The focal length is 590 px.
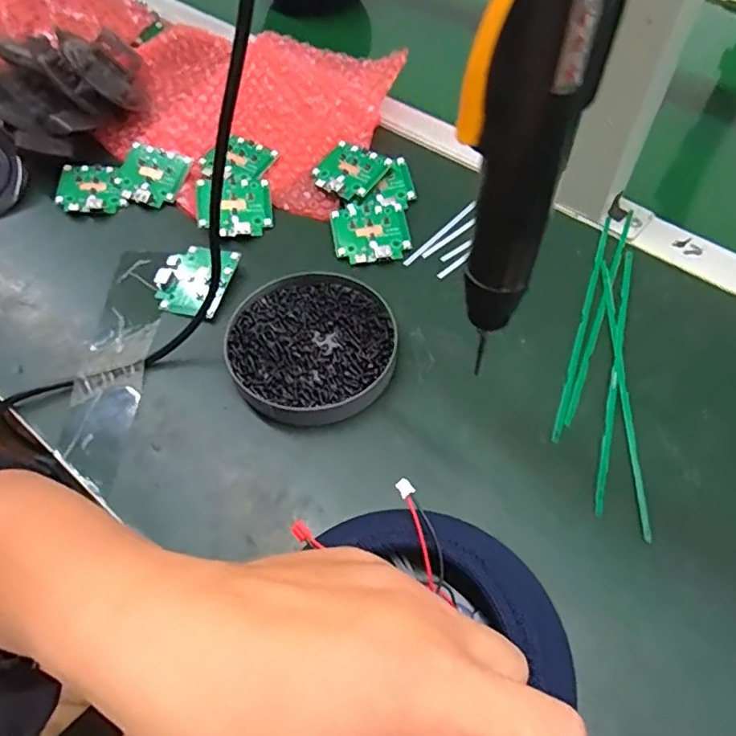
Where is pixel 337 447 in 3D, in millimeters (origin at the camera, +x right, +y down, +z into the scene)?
(-19, 50, 370)

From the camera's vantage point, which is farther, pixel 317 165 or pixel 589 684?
pixel 317 165

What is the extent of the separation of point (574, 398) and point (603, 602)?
128mm

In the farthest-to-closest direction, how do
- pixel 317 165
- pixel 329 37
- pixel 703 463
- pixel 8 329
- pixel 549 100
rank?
pixel 329 37 > pixel 317 165 > pixel 8 329 > pixel 703 463 > pixel 549 100

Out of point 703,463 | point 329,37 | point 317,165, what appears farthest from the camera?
point 329,37

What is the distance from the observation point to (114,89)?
1.800 ft

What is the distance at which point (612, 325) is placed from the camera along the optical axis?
416mm

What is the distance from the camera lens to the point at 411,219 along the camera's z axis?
48.1cm

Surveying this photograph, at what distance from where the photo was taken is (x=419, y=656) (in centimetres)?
16.4

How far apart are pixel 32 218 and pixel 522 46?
1.496 ft

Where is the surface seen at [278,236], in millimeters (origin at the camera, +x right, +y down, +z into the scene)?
(-73, -107, 482)

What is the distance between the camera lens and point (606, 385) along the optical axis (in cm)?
38.9

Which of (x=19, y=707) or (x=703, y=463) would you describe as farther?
(x=703, y=463)

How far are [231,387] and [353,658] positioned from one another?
0.260m

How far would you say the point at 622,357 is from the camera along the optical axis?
0.402 m

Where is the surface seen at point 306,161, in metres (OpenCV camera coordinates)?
(-0.053, -0.178, 0.509)

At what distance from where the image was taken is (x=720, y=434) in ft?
1.192

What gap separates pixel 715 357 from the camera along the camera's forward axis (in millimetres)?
400

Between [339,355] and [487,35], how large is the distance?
0.750 feet

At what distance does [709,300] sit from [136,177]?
470 millimetres

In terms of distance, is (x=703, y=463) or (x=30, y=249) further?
(x=30, y=249)

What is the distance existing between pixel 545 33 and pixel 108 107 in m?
0.478

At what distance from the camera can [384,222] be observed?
1.543 feet
